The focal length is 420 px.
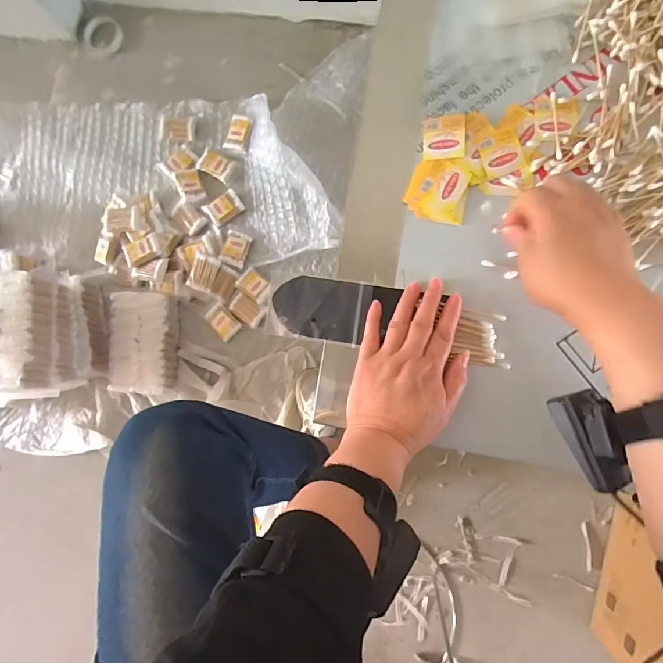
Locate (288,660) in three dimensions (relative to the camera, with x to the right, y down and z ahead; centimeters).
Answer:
(-1.9, 14.5, 18.6)

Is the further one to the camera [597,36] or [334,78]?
[334,78]

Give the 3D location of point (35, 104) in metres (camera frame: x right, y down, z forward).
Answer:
(-0.678, -0.520, 0.955)

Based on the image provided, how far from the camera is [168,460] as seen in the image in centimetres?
41.0

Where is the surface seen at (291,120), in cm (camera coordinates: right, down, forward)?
(-8.6, -45.6, 90.5)

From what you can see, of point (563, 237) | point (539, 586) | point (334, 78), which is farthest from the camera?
point (334, 78)

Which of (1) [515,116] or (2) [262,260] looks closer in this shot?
(1) [515,116]

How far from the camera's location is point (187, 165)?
2.969 feet

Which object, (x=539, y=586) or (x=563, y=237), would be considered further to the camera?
(x=539, y=586)

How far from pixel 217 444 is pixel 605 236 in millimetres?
400

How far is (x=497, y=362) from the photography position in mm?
398

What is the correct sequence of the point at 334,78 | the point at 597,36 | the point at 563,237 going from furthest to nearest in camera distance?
the point at 334,78, the point at 597,36, the point at 563,237

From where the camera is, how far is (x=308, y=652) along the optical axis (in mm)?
192

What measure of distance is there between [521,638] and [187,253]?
0.984 meters

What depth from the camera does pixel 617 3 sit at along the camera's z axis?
1.261 feet

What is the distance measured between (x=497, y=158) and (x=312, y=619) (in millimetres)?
404

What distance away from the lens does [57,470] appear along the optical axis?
98.4 centimetres

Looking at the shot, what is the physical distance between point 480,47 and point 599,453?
15.32 inches

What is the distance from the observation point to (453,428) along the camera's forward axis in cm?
40.2

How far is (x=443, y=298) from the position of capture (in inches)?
15.98

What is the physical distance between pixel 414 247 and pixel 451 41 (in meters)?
0.211

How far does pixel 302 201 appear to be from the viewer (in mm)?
861

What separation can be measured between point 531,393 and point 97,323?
0.858m
